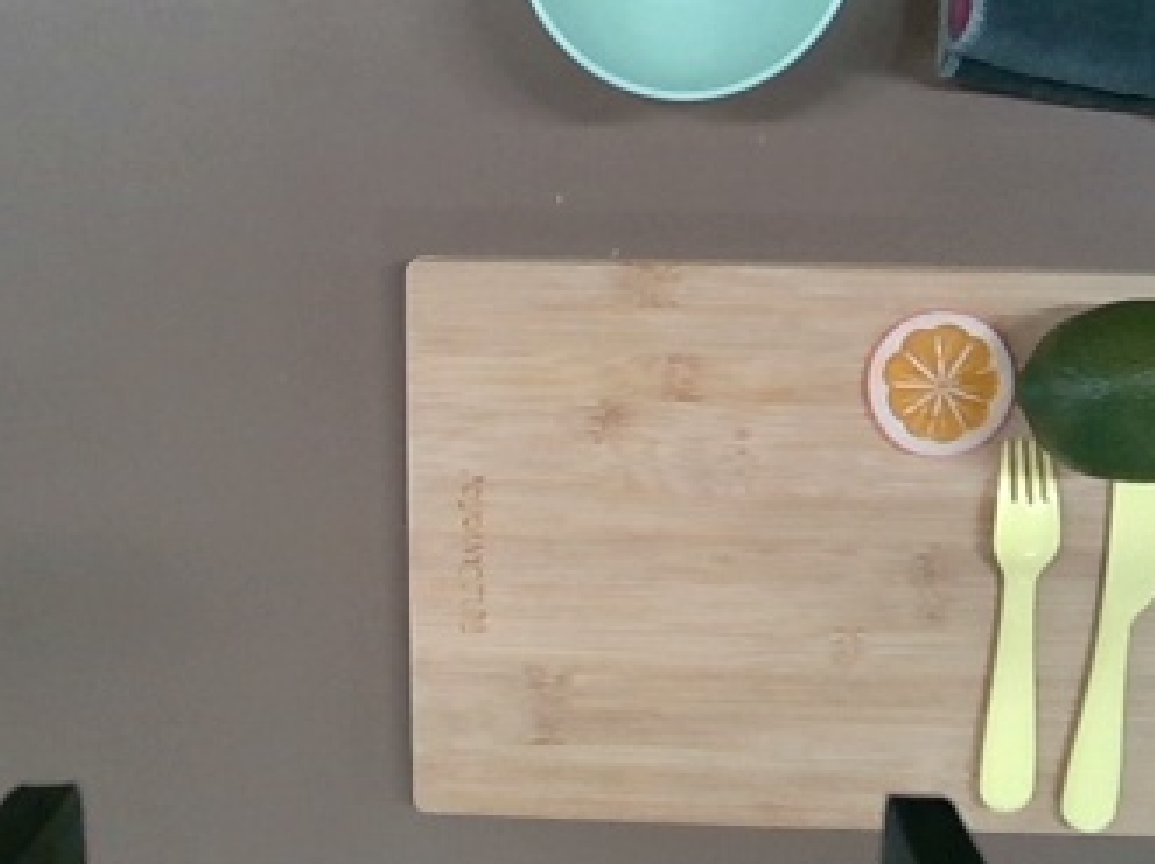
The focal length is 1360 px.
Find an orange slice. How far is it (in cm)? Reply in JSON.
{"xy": [939, 379], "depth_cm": 53.4}
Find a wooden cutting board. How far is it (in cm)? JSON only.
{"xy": [698, 606], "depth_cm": 56.2}
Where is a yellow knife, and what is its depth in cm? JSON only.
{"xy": [1132, 529], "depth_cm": 54.3}
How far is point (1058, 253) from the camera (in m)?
0.538
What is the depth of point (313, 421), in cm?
56.7
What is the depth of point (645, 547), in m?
0.558
